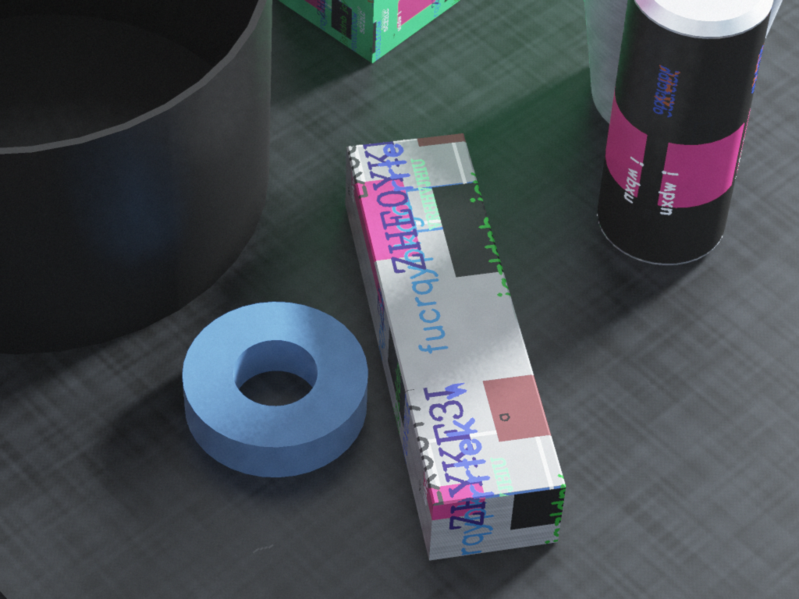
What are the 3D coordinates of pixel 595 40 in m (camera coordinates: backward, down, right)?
(-0.924, -0.108, 0.082)

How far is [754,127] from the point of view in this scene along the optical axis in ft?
3.15

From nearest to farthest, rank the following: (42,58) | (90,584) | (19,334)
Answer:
(90,584), (19,334), (42,58)

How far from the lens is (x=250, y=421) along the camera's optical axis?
0.82 m

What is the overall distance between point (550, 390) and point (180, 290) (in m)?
0.15

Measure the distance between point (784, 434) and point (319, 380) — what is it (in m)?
0.18

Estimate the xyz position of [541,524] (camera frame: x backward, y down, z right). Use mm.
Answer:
(-804, 82, 51)

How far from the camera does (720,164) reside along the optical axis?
86.1cm

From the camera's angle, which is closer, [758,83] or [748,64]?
[748,64]

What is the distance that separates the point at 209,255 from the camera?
875 mm

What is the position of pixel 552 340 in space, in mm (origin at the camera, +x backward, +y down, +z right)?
(-878, 16, 60)

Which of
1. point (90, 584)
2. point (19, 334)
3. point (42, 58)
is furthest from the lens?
point (42, 58)

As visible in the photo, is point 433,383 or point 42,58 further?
point 42,58

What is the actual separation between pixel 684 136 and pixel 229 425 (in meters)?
0.20

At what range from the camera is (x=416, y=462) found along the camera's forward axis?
2.656ft

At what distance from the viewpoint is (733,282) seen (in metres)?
0.90

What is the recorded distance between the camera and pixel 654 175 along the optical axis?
863 mm

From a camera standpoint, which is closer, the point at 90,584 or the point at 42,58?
the point at 90,584

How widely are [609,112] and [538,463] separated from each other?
0.21 metres

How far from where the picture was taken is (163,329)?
87.6 centimetres

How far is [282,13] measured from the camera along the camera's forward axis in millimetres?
996

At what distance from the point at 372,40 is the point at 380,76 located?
16 mm
